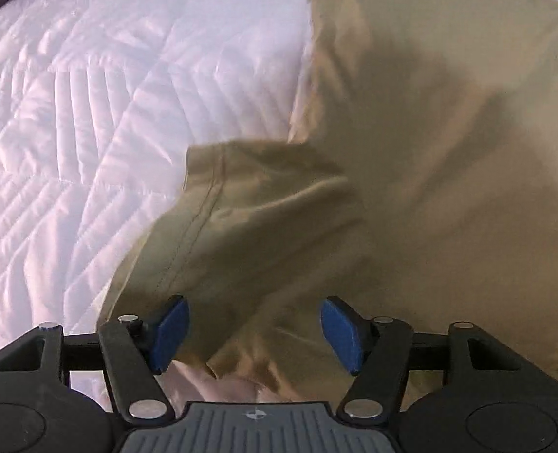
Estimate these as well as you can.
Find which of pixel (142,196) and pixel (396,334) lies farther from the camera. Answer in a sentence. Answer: I think pixel (142,196).
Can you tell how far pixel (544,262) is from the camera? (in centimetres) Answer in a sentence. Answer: The camera is 20.8 cm from pixel (544,262).
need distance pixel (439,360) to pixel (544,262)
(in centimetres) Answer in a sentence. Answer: It's about 18.5 cm.
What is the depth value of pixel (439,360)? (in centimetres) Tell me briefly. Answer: 9.0 cm.
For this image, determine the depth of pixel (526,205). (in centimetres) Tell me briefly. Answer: Approximately 22.6 cm.
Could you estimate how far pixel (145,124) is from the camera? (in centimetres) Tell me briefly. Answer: 25.8 cm or so.
